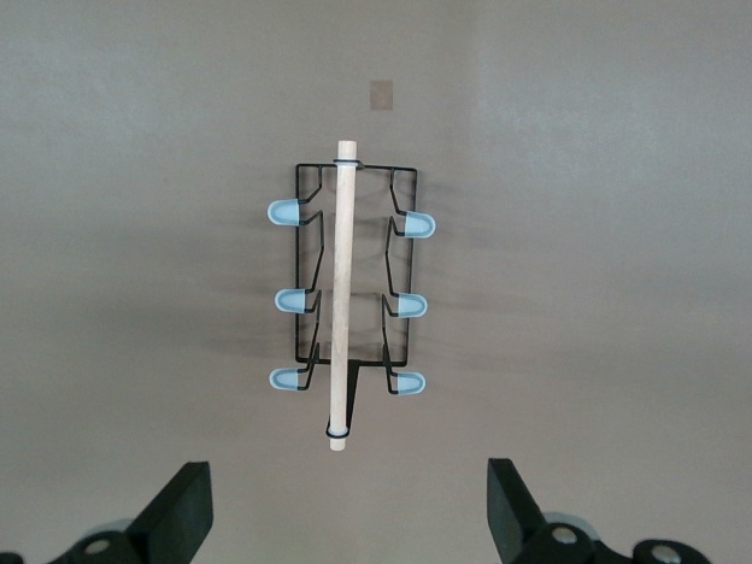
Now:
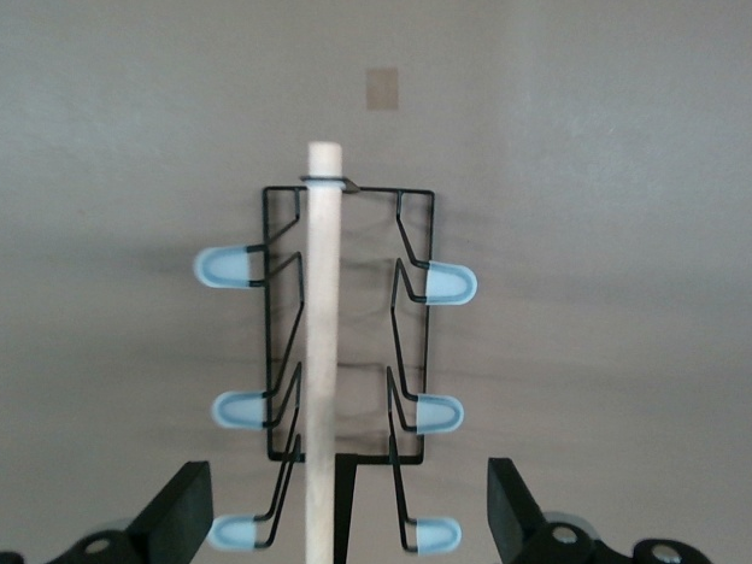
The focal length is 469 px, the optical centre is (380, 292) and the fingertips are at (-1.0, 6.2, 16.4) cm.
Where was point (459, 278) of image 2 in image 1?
[425, 222]
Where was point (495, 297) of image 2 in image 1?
[459, 246]
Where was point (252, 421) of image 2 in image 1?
[299, 306]
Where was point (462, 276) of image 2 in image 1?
[427, 220]
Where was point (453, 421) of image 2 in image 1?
[421, 309]
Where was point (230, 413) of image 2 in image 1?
[286, 302]
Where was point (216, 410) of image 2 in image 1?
[276, 301]
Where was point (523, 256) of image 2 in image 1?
[480, 216]
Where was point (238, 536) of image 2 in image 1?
[288, 382]
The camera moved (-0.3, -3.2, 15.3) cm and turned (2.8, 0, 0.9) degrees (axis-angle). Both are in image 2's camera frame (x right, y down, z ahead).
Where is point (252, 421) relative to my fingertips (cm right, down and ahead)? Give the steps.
In image 1: (299, 306)
Lens distortion: small
Corrected for the turn = (299, 306) rotated by (-2.8, 0, -0.9) degrees = (299, 330)
Shift in y = 330 - 421 = -91 px
Pixels from centre = 330 - 292 = 38 px
Depth = (focal length * move down - pixels from centre * move ahead) / shift = (469 * (-3.2) - 38 * 15.3) / (-91) = (-1500.8 - 581.4) / (-91) = -2082.2 / (-91) = 22.9 cm
Right of the camera = (x - centre x) * depth / focal length = (252 - 380) * 22.9 / 469 = -6.2 cm
Down from the camera = (y - centre y) * depth / focal length = (421 - 292) * 22.9 / 469 = 6.3 cm
Offset = (right, down, depth) - fingertips = (-6.2, 6.3, 22.9) - (-1.0, 6.2, 16.4) = (-5.2, 0.1, 6.5) cm
Between the fingers? no
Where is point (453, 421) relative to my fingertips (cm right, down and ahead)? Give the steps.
In image 1: (421, 309)
Lens distortion: small
Corrected for the turn = (421, 309) rotated by (-2.8, 0, -0.9) degrees = (422, 331)
Shift in y = 331 - 421 = -90 px
Pixels from centre = 331 - 292 = 39 px
Depth = (focal length * move down - pixels from centre * move ahead) / shift = (469 * (-3.2) - 39 * 15.3) / (-90) = (-1500.8 - 596.7) / (-90) = -2097.5 / (-90) = 23.3 cm
Right of the camera = (x - centre x) * depth / focal length = (453 - 380) * 23.3 / 469 = 3.6 cm
Down from the camera = (y - centre y) * depth / focal length = (421 - 292) * 23.3 / 469 = 6.4 cm
Offset = (right, down, depth) - fingertips = (3.6, 6.4, 23.3) - (-1.0, 6.2, 16.4) = (4.6, 0.2, 6.9) cm
Between the fingers? no
